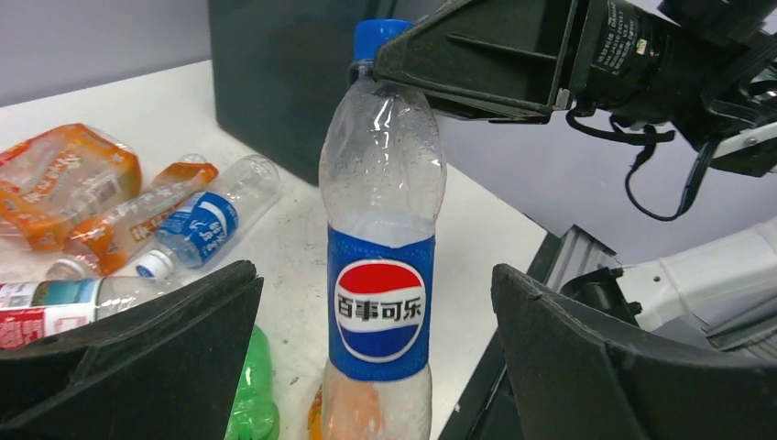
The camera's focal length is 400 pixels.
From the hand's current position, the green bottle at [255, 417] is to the left.
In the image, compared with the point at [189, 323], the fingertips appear higher.
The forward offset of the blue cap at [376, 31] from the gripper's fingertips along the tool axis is 9.4 centimeters.
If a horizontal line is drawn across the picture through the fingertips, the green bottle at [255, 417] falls below it.
